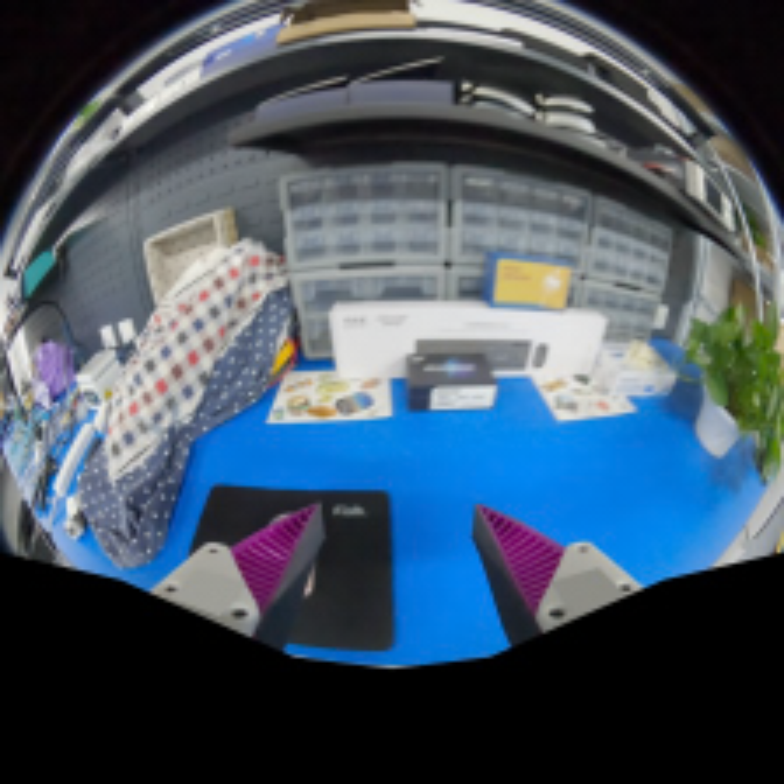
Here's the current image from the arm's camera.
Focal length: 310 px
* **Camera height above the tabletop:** 33.4 centimeters
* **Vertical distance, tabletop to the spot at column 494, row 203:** 32.4 centimeters
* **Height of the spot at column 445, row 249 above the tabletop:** 23.2 centimeters
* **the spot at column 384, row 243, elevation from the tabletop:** 24.3 centimeters
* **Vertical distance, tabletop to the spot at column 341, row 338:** 9.2 centimeters
